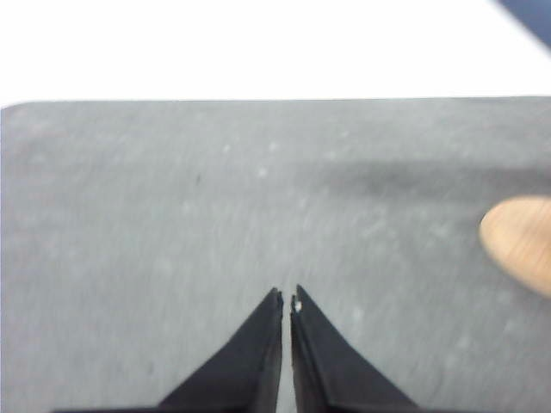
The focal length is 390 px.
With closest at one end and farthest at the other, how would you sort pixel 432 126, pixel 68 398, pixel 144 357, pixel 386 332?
pixel 68 398, pixel 144 357, pixel 386 332, pixel 432 126

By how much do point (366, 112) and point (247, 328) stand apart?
1.985 feet

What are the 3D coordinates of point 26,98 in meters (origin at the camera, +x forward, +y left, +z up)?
(0.664, 0.441, 0.182)

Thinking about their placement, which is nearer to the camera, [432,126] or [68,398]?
[68,398]

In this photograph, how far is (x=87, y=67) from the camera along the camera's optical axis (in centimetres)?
64.5

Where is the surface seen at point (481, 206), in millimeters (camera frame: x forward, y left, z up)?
(431, -214, 0)

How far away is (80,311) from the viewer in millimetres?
301

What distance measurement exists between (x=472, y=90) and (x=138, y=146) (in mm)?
591

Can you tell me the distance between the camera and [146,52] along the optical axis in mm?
640

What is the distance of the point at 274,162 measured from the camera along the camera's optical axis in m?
0.508

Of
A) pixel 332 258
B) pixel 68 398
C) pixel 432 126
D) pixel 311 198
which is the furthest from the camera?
pixel 432 126

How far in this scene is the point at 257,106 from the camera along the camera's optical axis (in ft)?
2.200

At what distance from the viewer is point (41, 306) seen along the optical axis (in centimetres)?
30.4

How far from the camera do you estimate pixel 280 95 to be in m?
0.699

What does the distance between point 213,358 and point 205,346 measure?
0.682ft

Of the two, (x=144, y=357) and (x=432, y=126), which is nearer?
(x=144, y=357)

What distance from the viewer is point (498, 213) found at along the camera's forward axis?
0.403 m

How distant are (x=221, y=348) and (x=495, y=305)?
0.961ft

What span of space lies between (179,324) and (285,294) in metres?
0.085

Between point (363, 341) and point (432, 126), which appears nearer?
point (363, 341)

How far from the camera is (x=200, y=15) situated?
2.022 ft

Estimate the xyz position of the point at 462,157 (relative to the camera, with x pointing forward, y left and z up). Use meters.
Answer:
(0.527, -0.236, 0.066)

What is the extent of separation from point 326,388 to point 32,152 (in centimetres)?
56.7
